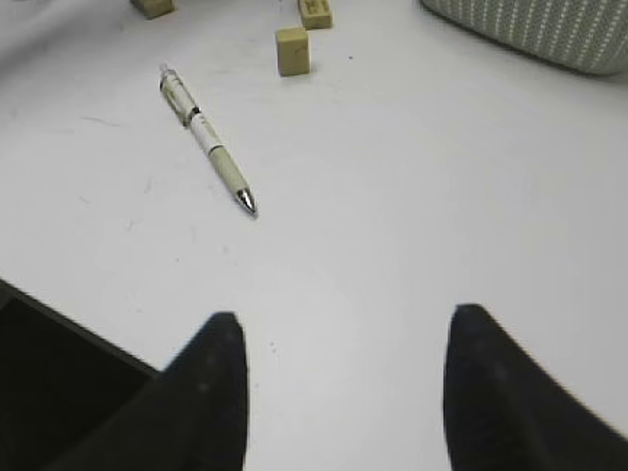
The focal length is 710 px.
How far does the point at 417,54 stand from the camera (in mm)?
516

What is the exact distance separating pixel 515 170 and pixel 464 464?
0.36 m

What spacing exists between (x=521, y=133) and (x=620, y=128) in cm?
6.7

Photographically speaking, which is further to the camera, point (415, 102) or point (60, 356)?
point (60, 356)

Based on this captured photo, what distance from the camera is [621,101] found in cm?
48.4

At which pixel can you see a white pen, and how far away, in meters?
(210, 138), 0.454 meters

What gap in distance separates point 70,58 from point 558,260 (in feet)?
1.18

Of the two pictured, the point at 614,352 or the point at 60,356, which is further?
the point at 60,356

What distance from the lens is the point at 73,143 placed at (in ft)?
1.53

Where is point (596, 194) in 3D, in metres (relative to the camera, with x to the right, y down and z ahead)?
(0.175, -0.026, 0.433)

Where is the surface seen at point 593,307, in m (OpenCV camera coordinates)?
(0.153, 0.039, 0.383)

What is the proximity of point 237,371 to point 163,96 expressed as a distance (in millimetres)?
408

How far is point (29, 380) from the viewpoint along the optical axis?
3.939ft

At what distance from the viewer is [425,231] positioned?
0.42 meters

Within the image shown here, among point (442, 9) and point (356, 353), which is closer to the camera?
point (356, 353)

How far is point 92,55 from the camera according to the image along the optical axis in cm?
51.7

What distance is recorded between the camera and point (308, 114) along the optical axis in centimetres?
47.9

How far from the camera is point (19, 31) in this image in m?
0.53
